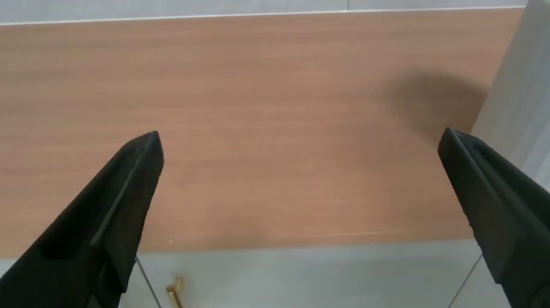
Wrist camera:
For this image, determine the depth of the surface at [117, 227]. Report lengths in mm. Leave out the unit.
87
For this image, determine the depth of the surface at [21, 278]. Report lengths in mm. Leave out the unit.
70
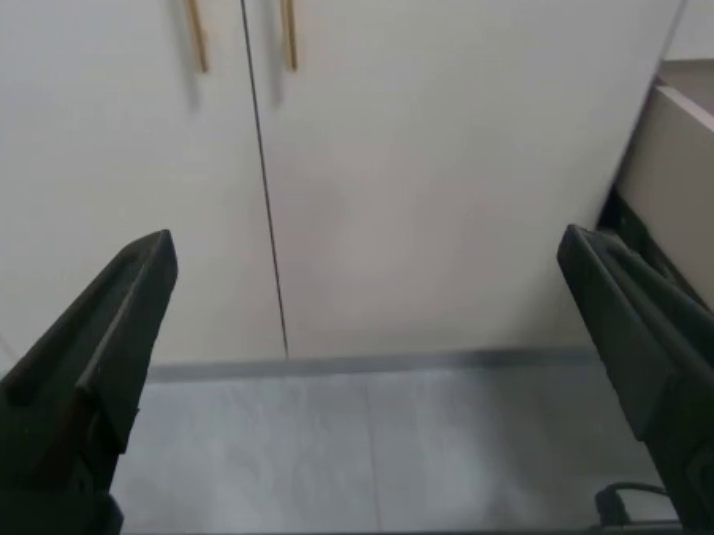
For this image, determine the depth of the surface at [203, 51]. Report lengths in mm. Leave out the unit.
457
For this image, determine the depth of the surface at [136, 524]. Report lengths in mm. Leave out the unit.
725
